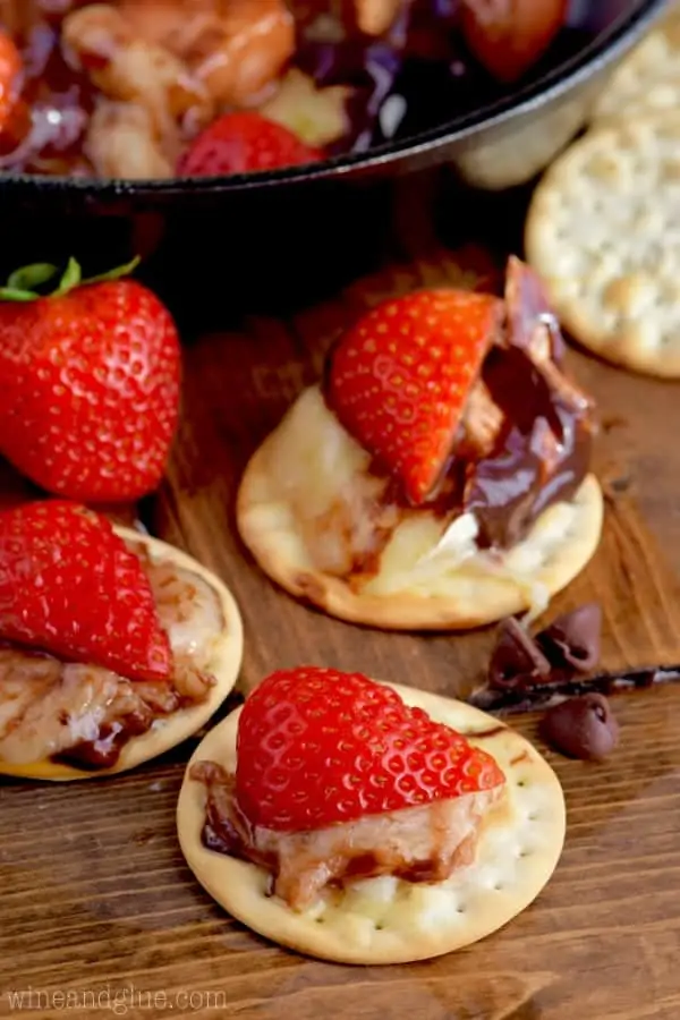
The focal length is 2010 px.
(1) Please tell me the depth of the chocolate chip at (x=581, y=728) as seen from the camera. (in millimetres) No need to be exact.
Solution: I'd say 300 mm.
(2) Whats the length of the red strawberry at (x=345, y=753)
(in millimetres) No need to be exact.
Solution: It measures roughly 36 mm.
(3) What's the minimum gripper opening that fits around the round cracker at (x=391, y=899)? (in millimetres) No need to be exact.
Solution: Around 50 mm across.
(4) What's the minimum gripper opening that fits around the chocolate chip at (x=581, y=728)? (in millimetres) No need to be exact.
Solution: Probably around 9 mm.
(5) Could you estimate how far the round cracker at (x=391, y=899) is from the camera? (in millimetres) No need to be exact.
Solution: The camera is 280 mm from the round cracker at (x=391, y=899).
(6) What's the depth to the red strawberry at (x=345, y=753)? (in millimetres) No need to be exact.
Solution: I'd say 272 mm.
